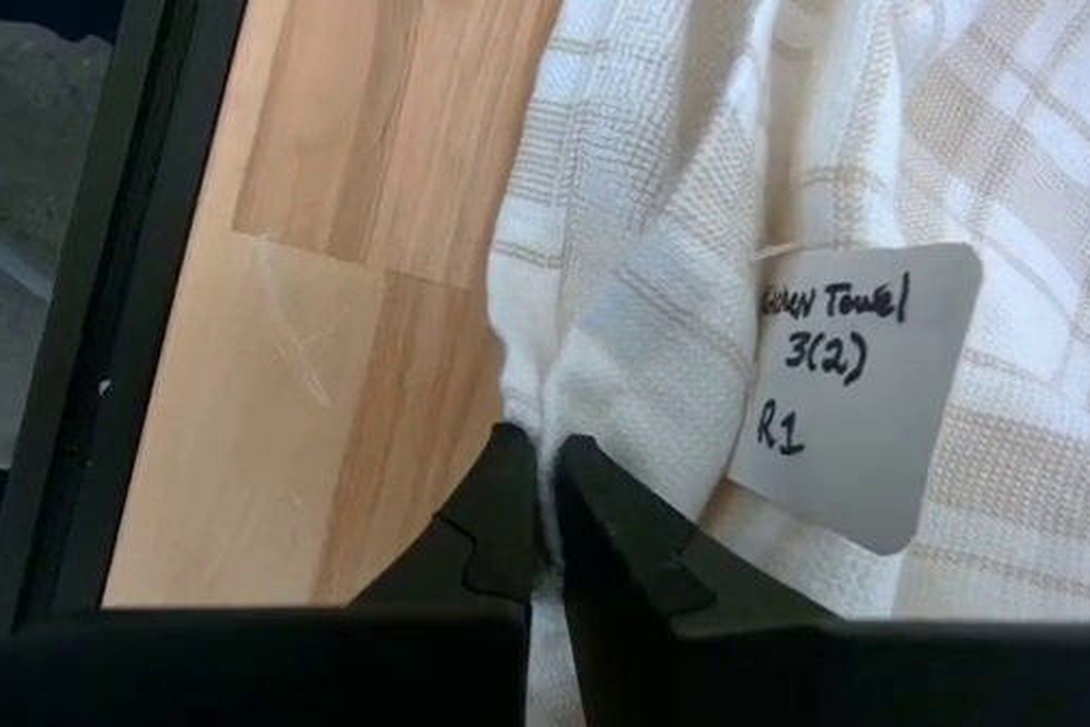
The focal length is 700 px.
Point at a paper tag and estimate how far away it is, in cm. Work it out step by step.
Location: (863, 312)
Opposite edges: (809, 521), (881, 249)
Size in the image = sqrt((881 - 809)^2 + (521 - 249)^2) = 281 px
Physical size: about 4.2 cm
Depth = focal length * physical size / size in the image = 700 * 4.2 / 281 = 10.5 cm
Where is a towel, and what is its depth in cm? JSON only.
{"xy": [820, 98], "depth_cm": 12.4}
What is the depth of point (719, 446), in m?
0.121
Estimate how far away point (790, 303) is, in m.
0.117
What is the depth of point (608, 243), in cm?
12.5
